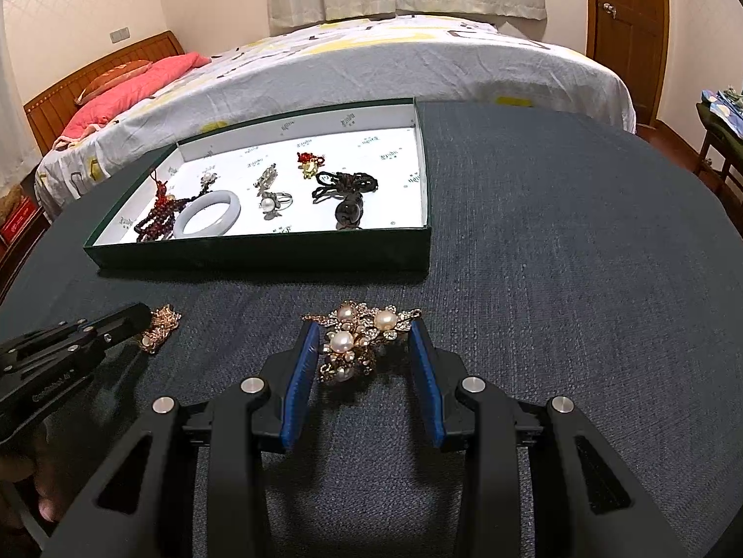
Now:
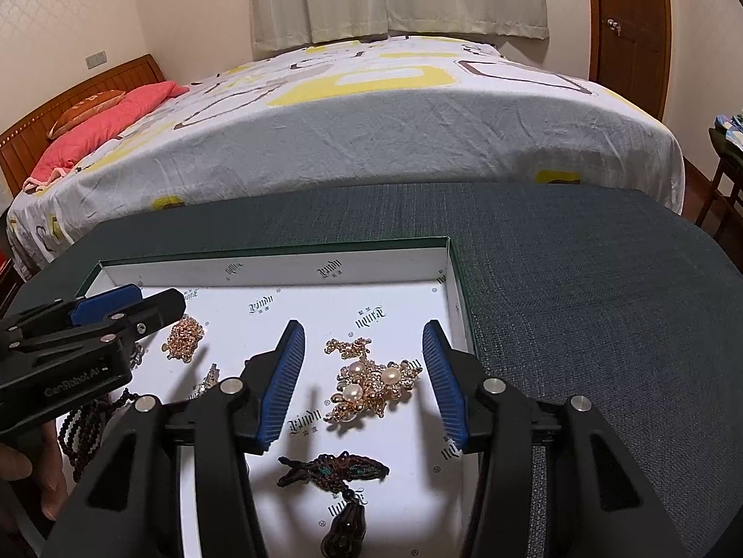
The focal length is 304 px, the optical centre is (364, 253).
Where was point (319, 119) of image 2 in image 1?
[339, 61]
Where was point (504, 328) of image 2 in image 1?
[450, 147]
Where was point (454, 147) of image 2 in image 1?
[432, 79]
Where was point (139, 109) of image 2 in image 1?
[166, 75]
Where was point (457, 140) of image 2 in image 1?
[434, 74]
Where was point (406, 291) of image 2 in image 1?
[391, 130]
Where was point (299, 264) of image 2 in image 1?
[329, 118]
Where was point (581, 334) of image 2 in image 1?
[504, 153]
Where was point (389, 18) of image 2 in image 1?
out of view
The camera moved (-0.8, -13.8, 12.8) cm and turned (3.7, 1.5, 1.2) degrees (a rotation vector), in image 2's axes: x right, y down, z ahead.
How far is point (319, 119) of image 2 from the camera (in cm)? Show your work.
Same point in image 1: (339, 61)
Lens distortion: too large to triangulate
Estimated depth: about 33.4 cm
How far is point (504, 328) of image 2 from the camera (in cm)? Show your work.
Same point in image 1: (450, 147)
Lens distortion: too large to triangulate
Estimated depth: about 17.0 cm
